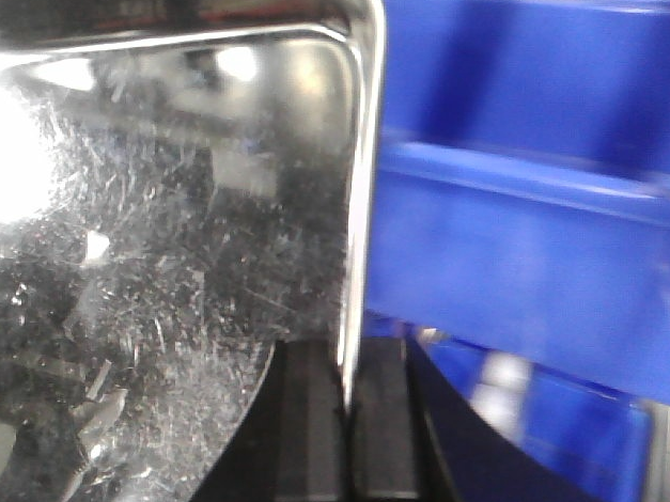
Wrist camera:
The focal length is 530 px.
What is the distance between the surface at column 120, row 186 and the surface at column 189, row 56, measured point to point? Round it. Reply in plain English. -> It comes to 5 cm.
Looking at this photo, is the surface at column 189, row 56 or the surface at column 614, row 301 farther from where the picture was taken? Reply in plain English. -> The surface at column 614, row 301 is the farther one.
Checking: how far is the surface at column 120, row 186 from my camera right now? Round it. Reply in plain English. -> Looks like 18 cm.
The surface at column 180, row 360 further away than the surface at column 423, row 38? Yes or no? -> no
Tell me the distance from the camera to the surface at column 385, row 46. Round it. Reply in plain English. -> 17 cm.
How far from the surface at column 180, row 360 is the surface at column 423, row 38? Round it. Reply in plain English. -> 51 cm
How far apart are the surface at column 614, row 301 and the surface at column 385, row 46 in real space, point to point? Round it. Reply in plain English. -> approx 24 cm
